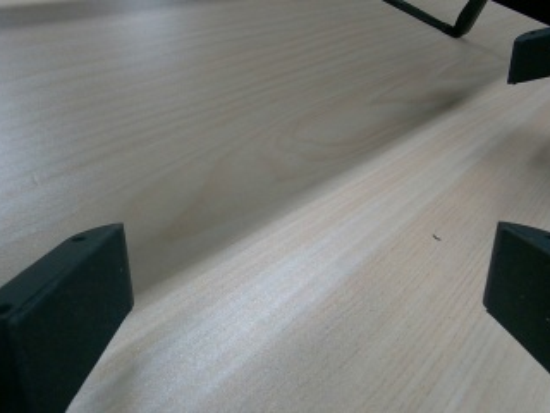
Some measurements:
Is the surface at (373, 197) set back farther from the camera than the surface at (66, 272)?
yes
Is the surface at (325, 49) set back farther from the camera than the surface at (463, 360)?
yes
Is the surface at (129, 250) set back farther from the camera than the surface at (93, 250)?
yes
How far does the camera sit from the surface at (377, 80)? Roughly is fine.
29 cm
